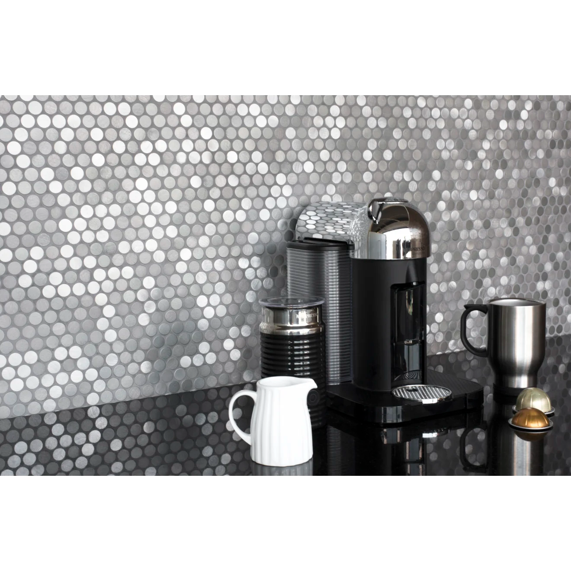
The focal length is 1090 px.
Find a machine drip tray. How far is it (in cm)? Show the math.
Location: (403, 406)
Edges: (328, 405), (482, 395)
Size in the image = √((482 - 328)² + (405 - 395)²) = 154 px
Real size ≈ 21.9 cm
Depth = focal length · real size / size in the image = 1090 · 21.9 / 154 = 155.0 cm
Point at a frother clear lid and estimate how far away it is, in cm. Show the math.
Location: (292, 302)
Edges: (260, 303), (324, 300)
Size in the image = √((324 - 260)² + (303 - 300)²) = 64 px
Real size ≈ 9.1 cm
Depth = focal length · real size / size in the image = 1090 · 9.1 / 64 = 155.0 cm
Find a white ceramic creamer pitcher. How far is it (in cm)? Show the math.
Location: (278, 421)
Edges: (278, 376), (278, 465)
Size in the image = 465 - 376 = 89 px
Real size ≈ 11.0 cm
Depth = focal length · real size / size in the image = 1090 · 11.0 / 89 = 134.7 cm
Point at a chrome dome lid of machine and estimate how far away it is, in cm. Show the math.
Location: (369, 228)
Edges: (298, 219), (429, 235)
Size in the image = √((429 - 298)² + (235 - 219)²) = 132 px
Real size ≈ 18.8 cm
Depth = focal length · real size / size in the image = 1090 · 18.8 / 132 = 155.2 cm
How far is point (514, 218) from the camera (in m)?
2.018
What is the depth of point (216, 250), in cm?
169.7
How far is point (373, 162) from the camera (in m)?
1.833
